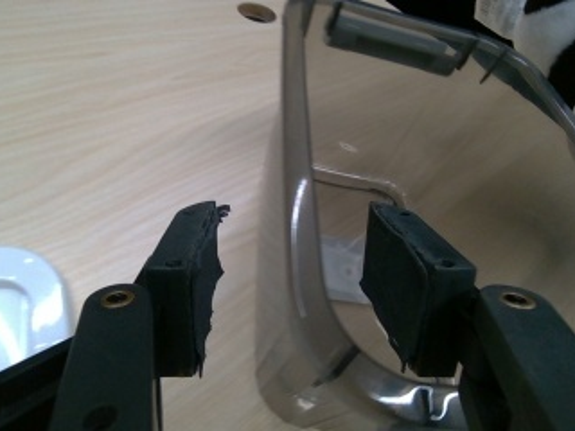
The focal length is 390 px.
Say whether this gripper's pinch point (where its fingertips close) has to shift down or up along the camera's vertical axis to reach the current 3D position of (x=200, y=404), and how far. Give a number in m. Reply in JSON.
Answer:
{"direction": "down", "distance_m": 0.091}

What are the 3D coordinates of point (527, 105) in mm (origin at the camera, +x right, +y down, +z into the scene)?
(148, -68, 250)

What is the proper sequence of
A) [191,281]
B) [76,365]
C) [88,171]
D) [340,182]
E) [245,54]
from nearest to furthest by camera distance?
[76,365], [191,281], [88,171], [340,182], [245,54]

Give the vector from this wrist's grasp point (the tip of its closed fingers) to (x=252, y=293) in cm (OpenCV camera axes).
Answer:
(-2.4, 4.2, 13.3)

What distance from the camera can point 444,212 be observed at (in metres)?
0.300

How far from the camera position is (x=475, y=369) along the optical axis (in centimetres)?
7.2

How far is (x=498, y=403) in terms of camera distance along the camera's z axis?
0.066 m

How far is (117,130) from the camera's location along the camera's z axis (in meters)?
0.298

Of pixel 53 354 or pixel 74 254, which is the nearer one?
pixel 53 354

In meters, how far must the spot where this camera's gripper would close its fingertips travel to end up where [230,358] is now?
0.133

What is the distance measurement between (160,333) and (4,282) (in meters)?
0.178

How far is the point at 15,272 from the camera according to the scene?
0.657 feet

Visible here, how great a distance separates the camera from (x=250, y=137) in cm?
33.6

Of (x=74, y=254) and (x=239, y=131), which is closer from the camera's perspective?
(x=74, y=254)

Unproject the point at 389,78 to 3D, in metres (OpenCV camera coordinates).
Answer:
(0.069, -0.094, 0.271)

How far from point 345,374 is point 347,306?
17.1 centimetres

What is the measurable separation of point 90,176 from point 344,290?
0.191 metres

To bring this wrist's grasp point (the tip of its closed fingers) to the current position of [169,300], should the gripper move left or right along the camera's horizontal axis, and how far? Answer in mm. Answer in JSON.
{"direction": "left", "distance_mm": 24}

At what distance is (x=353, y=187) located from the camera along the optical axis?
319 millimetres

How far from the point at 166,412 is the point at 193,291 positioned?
0.500 feet

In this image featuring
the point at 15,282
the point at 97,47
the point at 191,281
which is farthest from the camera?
the point at 97,47

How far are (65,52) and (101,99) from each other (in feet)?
0.236

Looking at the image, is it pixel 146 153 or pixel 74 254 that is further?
pixel 146 153

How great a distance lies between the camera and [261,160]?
32.3cm

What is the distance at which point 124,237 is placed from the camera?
0.801 ft

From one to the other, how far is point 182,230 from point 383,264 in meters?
0.047

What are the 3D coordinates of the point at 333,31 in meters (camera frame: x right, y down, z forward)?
(0.028, -0.116, 0.247)
